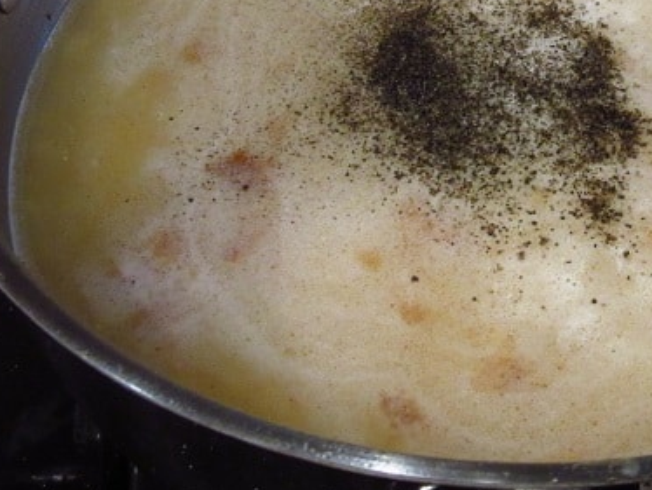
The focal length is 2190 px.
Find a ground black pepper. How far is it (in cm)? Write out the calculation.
Pixel: (495, 100)
Edge pixels: (349, 34), (628, 166)
Size in the image = sqrt((628 - 349)**2 + (166 - 34)**2) = 309 px
Real size ~ 7.5 cm
Distance from the camera = focal length * real size / size in the image = 2190 * 7.5 / 309 = 53.2 cm
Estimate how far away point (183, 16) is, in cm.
55.6
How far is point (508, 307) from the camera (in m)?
0.489
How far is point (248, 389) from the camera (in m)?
0.475
